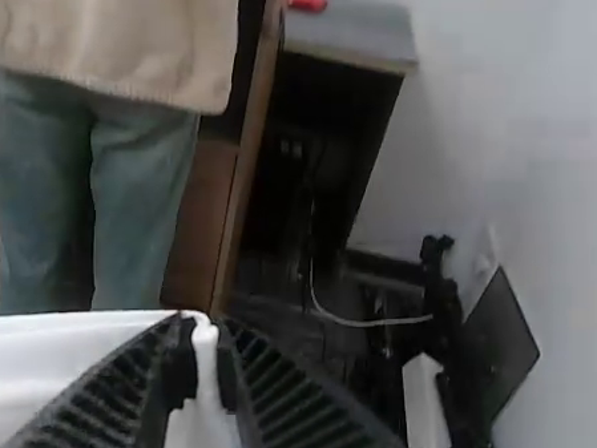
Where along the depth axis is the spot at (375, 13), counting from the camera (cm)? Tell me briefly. Relative to the camera, the spot at (375, 13) sits at a depth of 145.5 cm.
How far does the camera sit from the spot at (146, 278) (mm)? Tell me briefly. The z-distance from the camera to the spot at (146, 278) is 974 mm.
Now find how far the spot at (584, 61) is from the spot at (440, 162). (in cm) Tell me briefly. The estimated distance from the spot at (584, 61) to the spot at (440, 162) is 46.2 cm.
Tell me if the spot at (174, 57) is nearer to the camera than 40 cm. No
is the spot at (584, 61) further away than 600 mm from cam Yes
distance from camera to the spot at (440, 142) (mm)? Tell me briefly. The distance from the camera to the spot at (440, 142) is 1591 mm.
